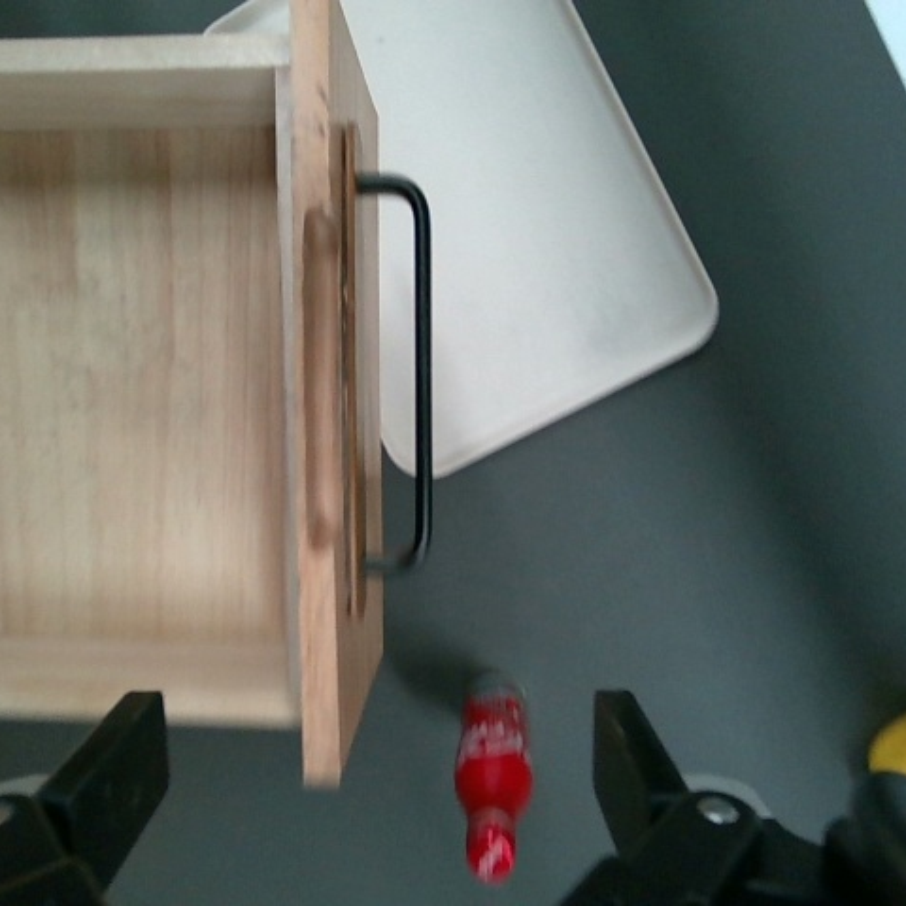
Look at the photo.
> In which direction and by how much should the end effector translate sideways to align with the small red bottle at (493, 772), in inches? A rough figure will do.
right 2 in
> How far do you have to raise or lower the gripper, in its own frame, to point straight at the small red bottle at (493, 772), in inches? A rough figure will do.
down 7 in
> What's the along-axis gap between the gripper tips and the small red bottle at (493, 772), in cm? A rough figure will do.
29 cm
